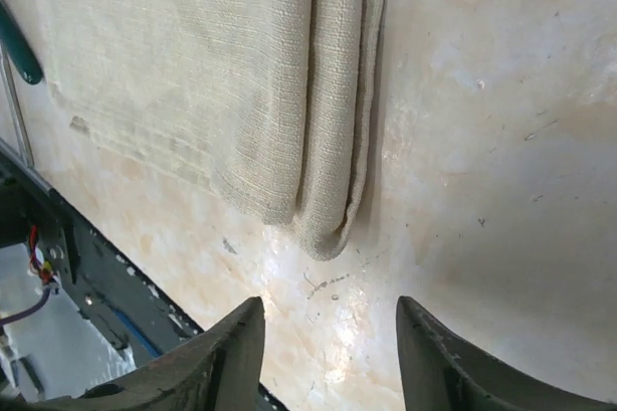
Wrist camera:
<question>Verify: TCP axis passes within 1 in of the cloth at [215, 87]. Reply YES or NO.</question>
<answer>NO.</answer>
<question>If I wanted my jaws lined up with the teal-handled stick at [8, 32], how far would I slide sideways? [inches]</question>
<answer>Maybe 9.6 in left.</answer>
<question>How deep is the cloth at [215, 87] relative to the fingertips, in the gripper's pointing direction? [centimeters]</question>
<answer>The cloth at [215, 87]: 9.9 cm.</answer>
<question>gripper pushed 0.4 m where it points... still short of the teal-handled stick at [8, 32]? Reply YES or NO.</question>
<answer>NO.</answer>
